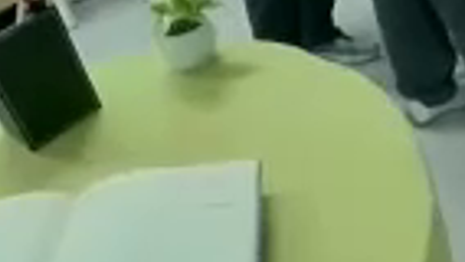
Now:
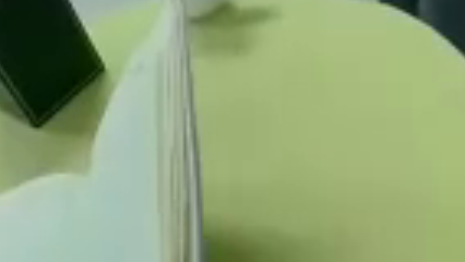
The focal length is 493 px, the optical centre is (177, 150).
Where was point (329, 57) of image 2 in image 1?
[288, 113]
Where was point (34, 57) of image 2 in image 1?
[37, 91]
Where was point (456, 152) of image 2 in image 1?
[374, 205]
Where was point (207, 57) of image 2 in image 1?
[186, 105]
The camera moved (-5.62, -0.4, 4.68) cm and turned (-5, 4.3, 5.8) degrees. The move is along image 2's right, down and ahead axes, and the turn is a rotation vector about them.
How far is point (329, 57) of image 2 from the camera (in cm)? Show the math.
Same point in image 1: (288, 113)
Lens distortion: small
With the camera's turn undone = (288, 113) rotated by (5, -4.3, -5.8) degrees = (244, 61)
Parallax in x = 244 − 329 = -85 px
Pixels from centre = 244 − 177 = 67 px
Depth = (focal length × move right − pixels from centre × move ahead) ÷ parallax = (493 × (-5.62) − 67 × 4.68) ÷ (-85) = (-2770.66 − 313.56) ÷ (-85) = -3084.22 ÷ (-85) = 36.3 cm
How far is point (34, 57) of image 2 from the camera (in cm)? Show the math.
Same point in image 1: (37, 91)
Lens distortion: small
With the camera's turn undone = (37, 91) rotated by (5, -4.3, -5.8) degrees = (-14, 62)
Parallax in x = -14 − 34 = -48 px
Pixels from centre = -14 − 177 = -191 px
Depth = (focal length × move right − pixels from centre × move ahead) ÷ parallax = (493 × (-5.62) − (-191) × 4.68) ÷ (-48) = (-2770.66 − (-893.88)) ÷ (-48) = -1876.78 ÷ (-48) = 39.1 cm
